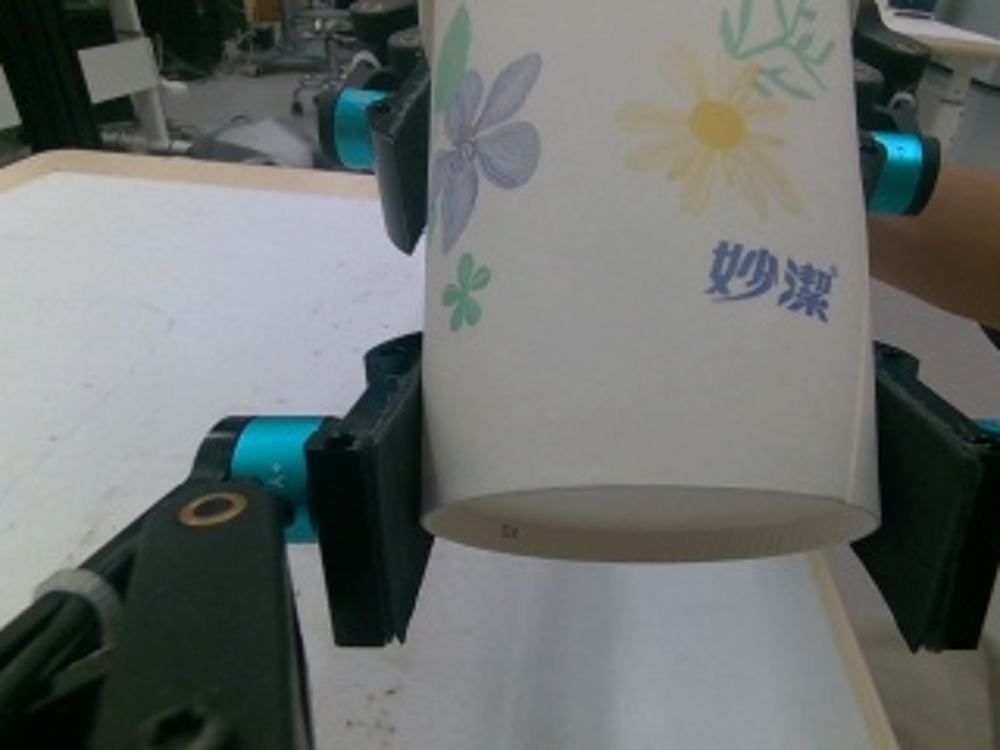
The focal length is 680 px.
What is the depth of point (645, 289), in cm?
6.1
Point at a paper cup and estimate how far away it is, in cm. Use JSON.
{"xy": [651, 407], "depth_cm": 6.1}
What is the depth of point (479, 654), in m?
0.21
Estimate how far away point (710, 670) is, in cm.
21.6
